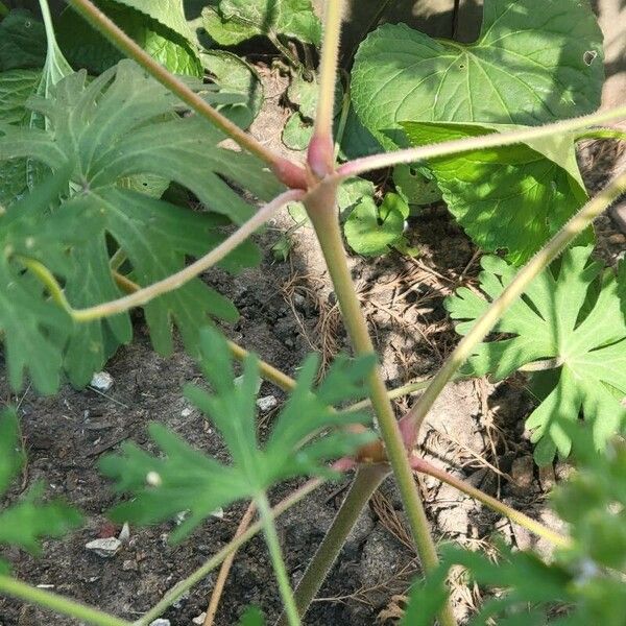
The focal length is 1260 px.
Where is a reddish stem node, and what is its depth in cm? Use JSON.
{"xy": [321, 155], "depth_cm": 30.4}
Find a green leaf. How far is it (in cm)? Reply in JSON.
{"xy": [241, 440], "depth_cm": 25.6}
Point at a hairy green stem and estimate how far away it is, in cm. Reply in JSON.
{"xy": [223, 554], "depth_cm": 32.0}
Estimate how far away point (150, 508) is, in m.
0.255
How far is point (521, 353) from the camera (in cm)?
45.6
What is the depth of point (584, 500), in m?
0.219
